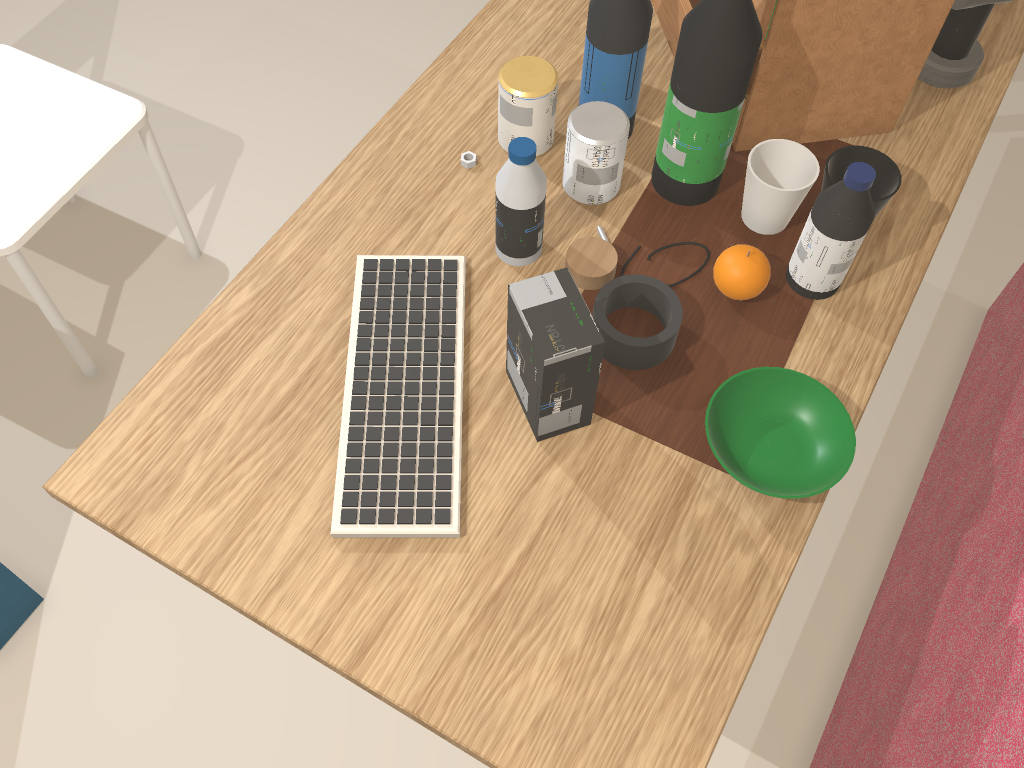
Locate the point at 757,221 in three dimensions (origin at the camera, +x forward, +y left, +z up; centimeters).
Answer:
(118.7, -30.1, 19.9)

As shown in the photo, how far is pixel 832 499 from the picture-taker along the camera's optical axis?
80.01 inches

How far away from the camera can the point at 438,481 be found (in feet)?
3.290

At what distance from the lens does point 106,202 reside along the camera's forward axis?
241.9 centimetres

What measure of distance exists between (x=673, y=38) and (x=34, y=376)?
63.89 inches

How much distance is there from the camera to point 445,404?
1051mm

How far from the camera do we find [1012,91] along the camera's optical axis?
2691 millimetres

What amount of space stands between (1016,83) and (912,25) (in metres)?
1.868

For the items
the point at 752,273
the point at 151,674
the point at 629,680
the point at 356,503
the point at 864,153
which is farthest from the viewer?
the point at 151,674

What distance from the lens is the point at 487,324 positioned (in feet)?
3.699

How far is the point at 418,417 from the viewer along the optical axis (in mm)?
1045

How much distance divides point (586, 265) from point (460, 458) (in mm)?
287

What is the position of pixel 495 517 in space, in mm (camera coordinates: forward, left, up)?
(1001, 17, -138)

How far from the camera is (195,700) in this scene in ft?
5.888

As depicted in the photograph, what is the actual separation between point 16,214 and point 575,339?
1.344m

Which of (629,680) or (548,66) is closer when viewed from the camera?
(629,680)

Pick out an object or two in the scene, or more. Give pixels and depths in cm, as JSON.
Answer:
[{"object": "cylinder", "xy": [591, 262], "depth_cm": 114.5}, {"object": "box", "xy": [553, 353], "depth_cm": 91.2}]

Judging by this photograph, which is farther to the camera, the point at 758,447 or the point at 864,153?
the point at 864,153
